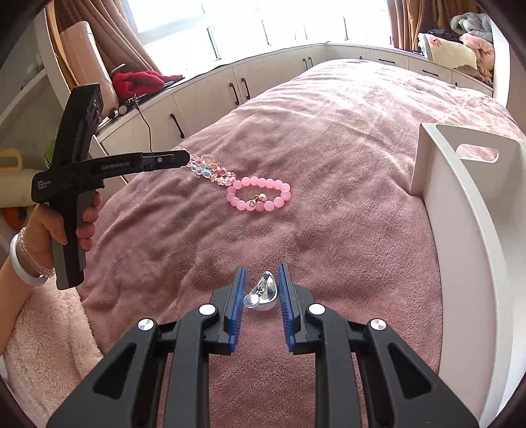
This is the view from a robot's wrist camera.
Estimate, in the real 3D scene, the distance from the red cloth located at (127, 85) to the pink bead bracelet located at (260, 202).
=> Somewhere around 37.5 inches.
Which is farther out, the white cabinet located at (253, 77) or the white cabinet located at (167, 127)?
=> I think the white cabinet located at (253, 77).
